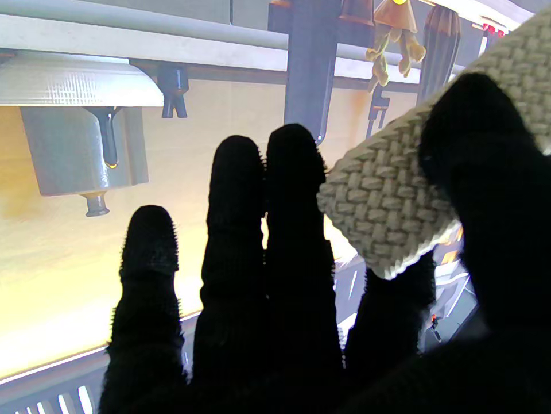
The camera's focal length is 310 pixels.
Measured in 3D, the distance from the surface at (414,185) to the surface at (191,137) is 33.8 centimeters.
Seen from the camera, the surface at (191,137) lies at a depth of 38.7 centimeters.
Relative to the camera, the surface at (414,185) sits at a depth of 9.0 centimeters.
The camera is separated from the surface at (59,334) by 38.7 centimeters.
The distance between the camera and the surface at (23,220) comes out to 32.2 centimeters.
